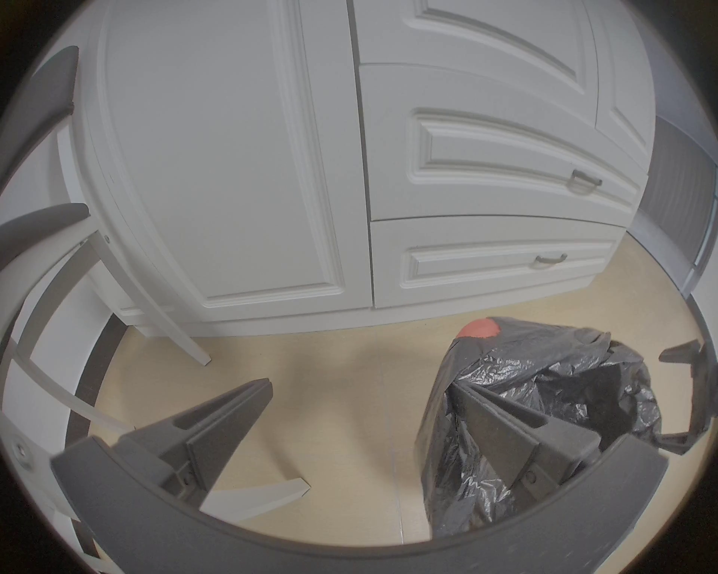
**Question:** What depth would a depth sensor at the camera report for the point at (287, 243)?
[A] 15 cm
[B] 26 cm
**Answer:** [B]

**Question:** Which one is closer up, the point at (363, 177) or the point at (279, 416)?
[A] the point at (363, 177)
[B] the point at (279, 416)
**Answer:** [A]

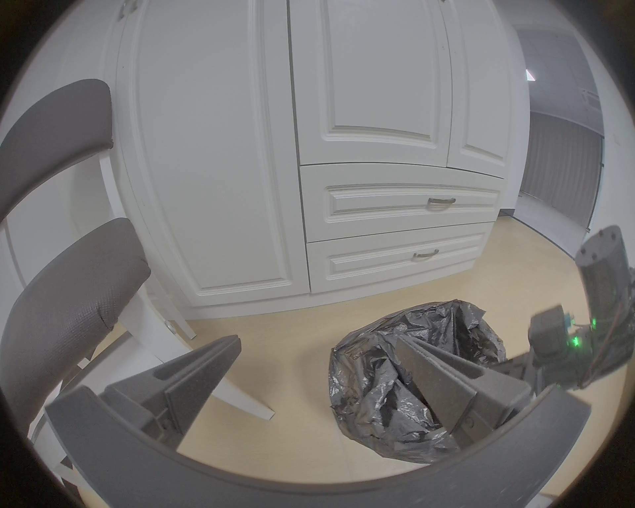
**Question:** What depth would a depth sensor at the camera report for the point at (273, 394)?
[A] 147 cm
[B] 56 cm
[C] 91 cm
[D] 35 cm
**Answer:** [D]

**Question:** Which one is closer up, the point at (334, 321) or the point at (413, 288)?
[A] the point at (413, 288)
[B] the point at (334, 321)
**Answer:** [B]

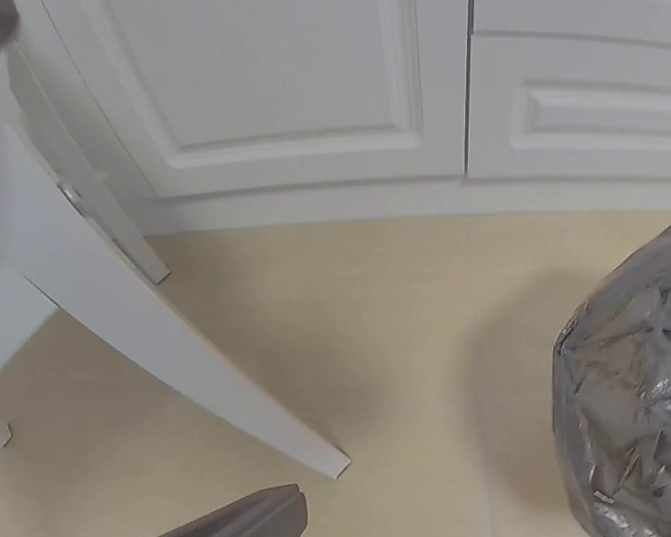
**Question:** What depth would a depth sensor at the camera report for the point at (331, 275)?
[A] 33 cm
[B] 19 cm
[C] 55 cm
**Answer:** [C]

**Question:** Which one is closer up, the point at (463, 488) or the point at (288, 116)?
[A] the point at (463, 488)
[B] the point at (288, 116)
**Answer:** [A]

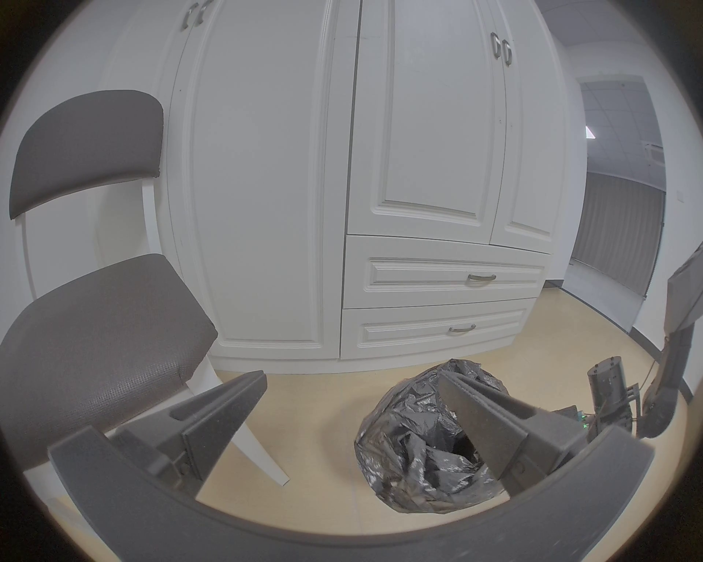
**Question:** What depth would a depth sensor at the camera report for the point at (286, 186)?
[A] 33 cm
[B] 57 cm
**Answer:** [A]

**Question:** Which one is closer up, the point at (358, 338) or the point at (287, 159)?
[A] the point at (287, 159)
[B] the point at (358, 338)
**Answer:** [A]

